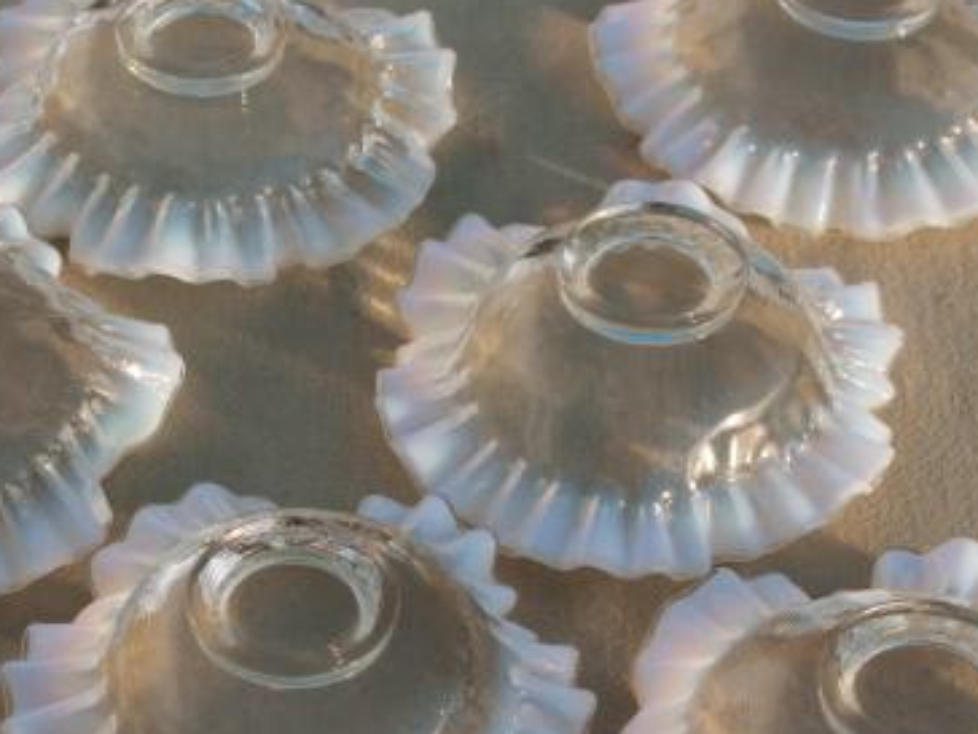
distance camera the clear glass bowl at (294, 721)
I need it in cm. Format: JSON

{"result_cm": 95.4}

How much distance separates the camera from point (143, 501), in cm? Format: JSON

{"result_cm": 104.8}

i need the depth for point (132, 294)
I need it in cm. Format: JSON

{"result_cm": 110.2}

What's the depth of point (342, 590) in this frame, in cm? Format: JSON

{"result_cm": 97.6}

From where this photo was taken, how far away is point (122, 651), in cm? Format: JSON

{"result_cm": 97.7}

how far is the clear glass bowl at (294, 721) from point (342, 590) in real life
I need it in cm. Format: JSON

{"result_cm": 4.2}

